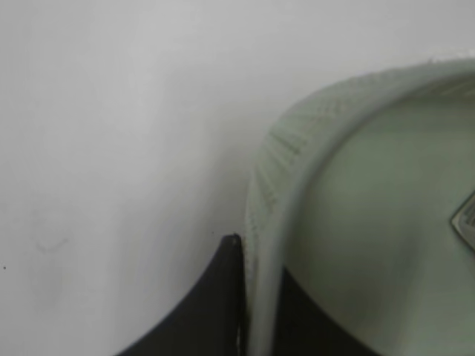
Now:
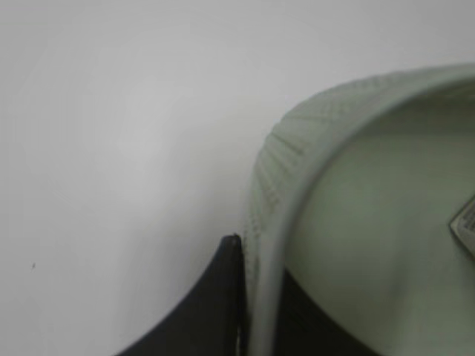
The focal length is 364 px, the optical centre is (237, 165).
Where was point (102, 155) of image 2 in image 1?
out of view
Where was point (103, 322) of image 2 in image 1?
[98, 53]
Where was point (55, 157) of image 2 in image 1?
out of view
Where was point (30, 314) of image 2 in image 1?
[2, 31]
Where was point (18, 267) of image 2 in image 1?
out of view
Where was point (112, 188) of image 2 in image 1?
out of view
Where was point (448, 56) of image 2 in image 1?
out of view
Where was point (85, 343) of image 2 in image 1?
[76, 78]
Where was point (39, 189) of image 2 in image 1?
out of view
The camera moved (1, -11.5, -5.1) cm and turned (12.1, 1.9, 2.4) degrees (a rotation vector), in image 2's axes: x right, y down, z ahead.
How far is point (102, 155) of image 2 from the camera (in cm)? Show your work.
Match in image 1: out of view, so can't triangulate
Depth by eye: about 24.2 cm
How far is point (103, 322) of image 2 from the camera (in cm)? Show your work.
Match in image 1: (98, 53)
Lens distortion: small
Corrected for the turn = (98, 53) rotated by (-12.1, -1.9, -2.4) degrees = (87, 138)
Parallax in y = 138 - 322 = -184 px
Pixels from centre = 138 - 165 = -27 px
Depth = (focal length * move down - pixels from centre * move ahead) / parallax = (364 * (-11.5) - (-27) * (-5.1)) / (-184) = (-4186 - 137.7) / (-184) = -4323.7 / (-184) = 23.5 cm
